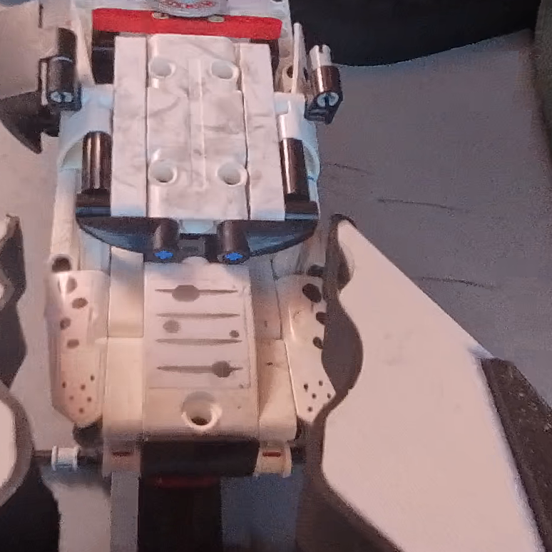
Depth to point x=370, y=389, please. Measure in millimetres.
approximately 89 mm

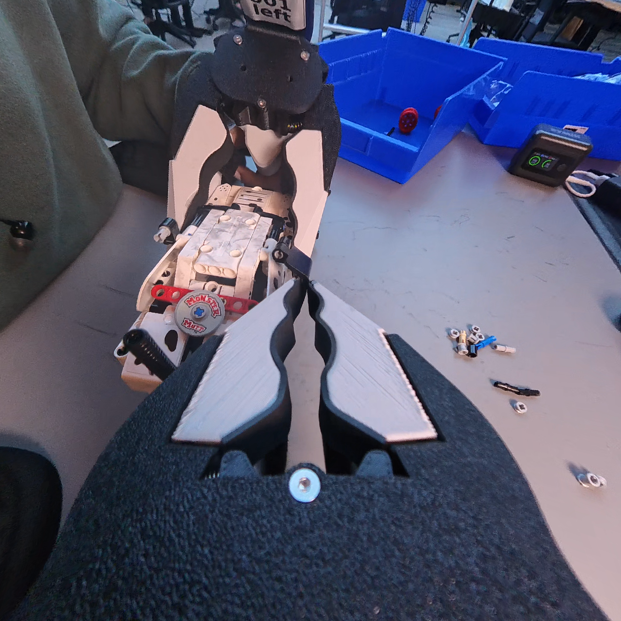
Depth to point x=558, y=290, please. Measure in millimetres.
approximately 285 mm

